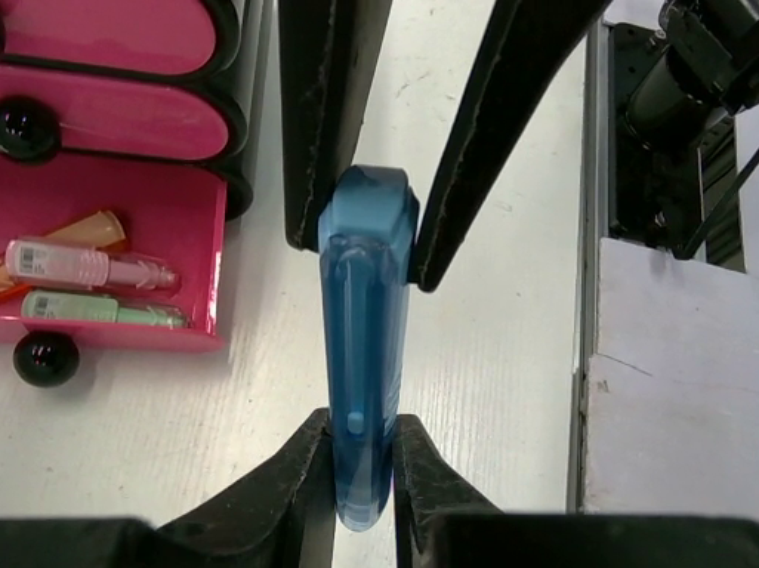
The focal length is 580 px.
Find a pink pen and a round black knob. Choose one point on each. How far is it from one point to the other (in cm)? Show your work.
Pink pen: pixel (33, 262), depth ≈ 30.2 cm
Round black knob: pixel (46, 358), depth ≈ 29.3 cm
Offset across the image ≈ 5.2 cm
Depth offset = 30.2 - 29.3 = 0.9 cm
Straight-line distance = √(offset across the image² + depth offset²) = √(5.2² + 0.9²) = 5.3 cm
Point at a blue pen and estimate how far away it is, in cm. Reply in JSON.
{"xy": [372, 215], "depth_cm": 8.0}
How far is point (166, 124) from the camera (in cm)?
27.6
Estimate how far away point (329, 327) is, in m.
0.091
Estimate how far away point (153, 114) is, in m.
0.269
